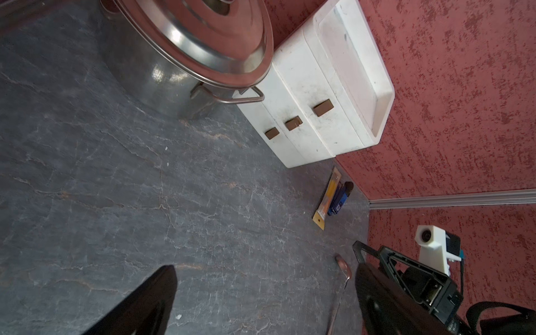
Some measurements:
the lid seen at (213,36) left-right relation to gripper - left
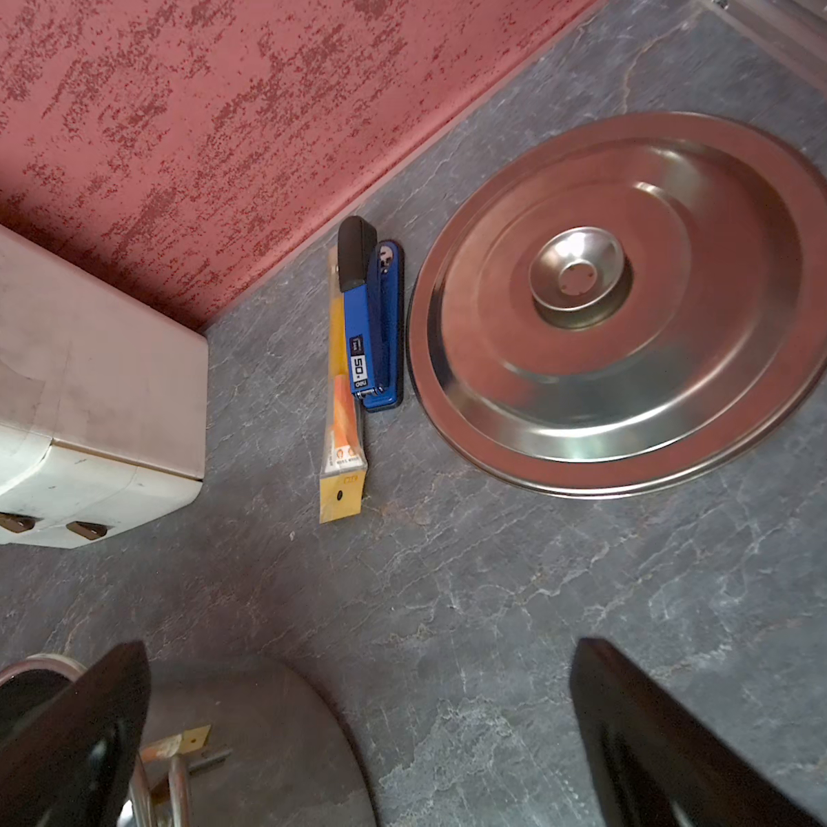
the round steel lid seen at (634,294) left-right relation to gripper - right
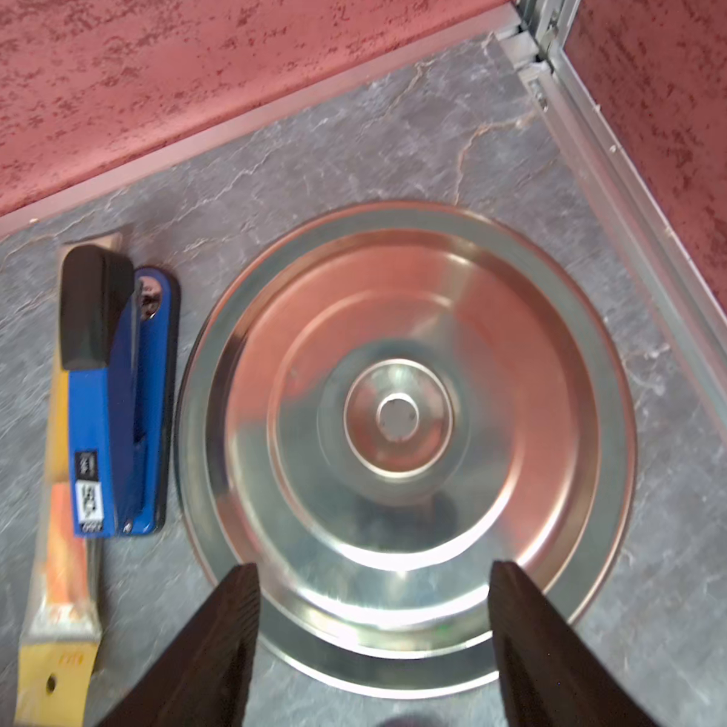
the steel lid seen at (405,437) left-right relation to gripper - right
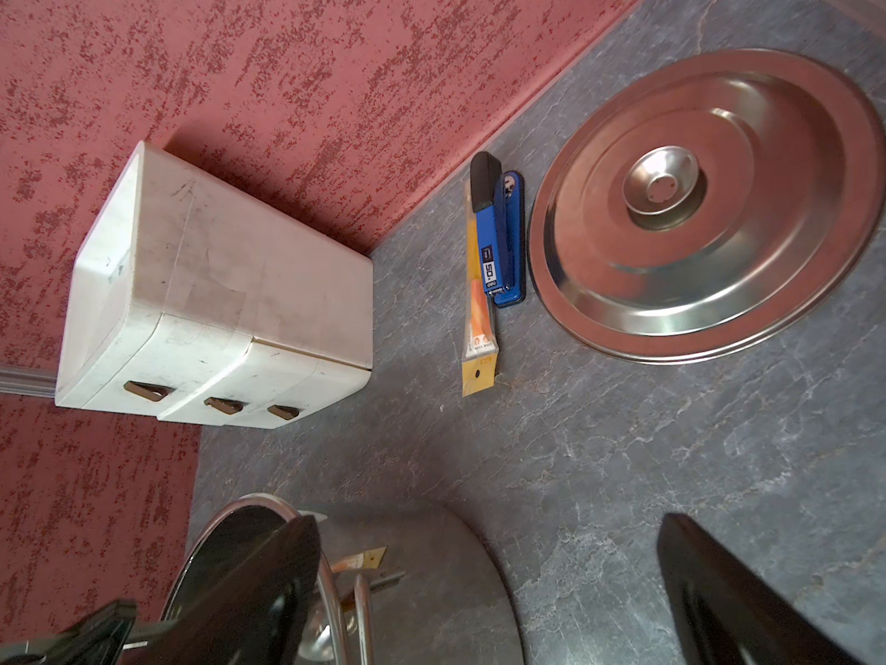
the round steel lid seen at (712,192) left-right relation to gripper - right
